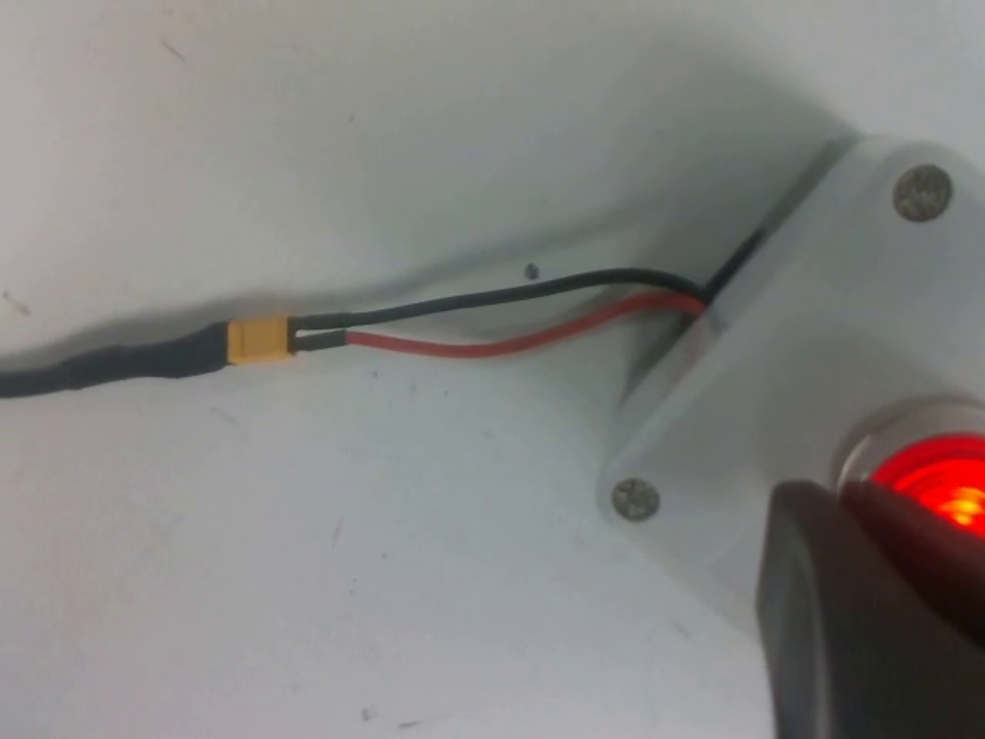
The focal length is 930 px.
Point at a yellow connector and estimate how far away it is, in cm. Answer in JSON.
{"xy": [259, 341], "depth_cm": 21.8}
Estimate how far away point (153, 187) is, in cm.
21.8
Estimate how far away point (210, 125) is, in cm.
21.1
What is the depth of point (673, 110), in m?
0.19
